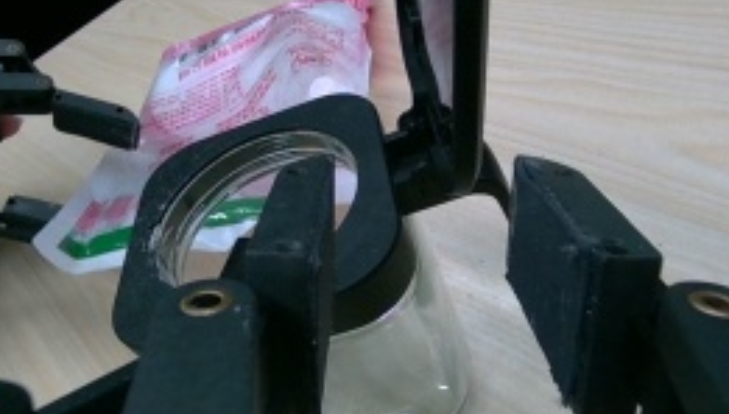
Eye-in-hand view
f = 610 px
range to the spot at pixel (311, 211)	3.3 inches
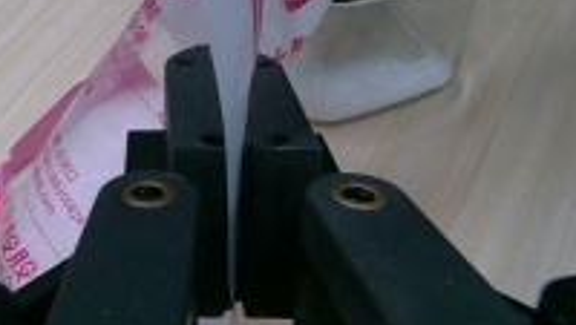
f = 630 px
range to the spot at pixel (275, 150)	3.3 inches
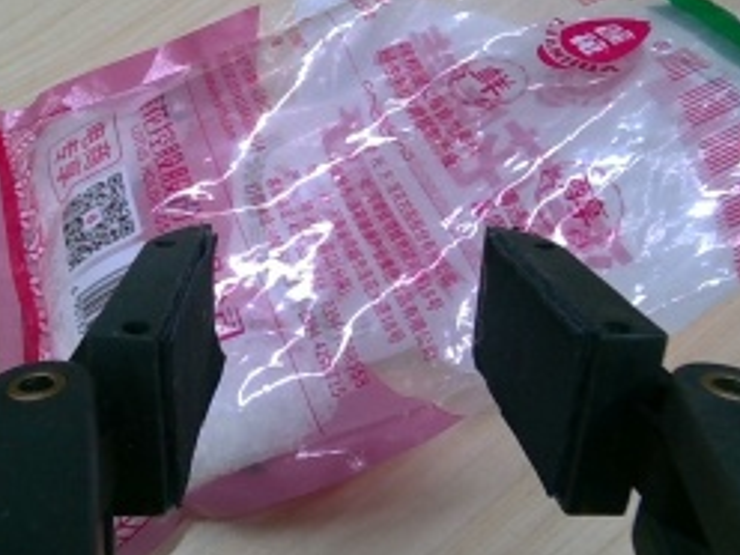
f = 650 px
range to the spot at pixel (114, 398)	2.9 inches
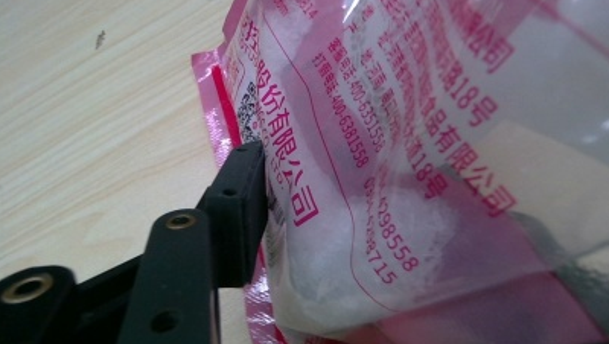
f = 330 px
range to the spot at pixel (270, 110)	3.9 inches
